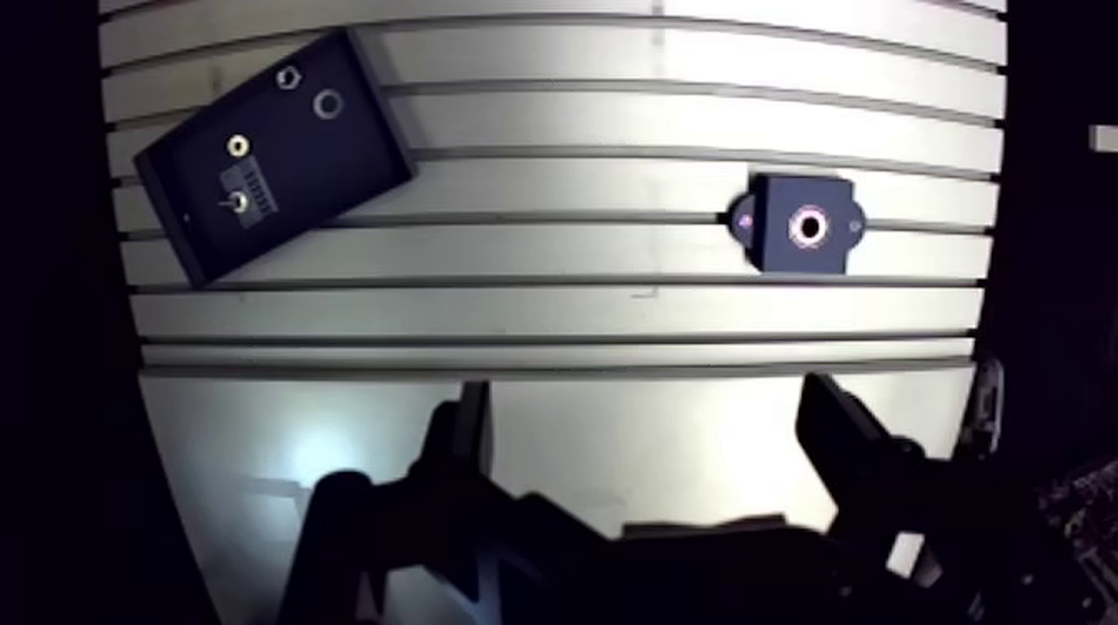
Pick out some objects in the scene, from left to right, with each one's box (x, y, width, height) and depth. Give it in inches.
dark blue tray: [135, 30, 281, 258], 17.7 in
metal ring: [313, 88, 31, 32], 17.4 in
metal ring: [789, 204, 41, 45], 17.7 in

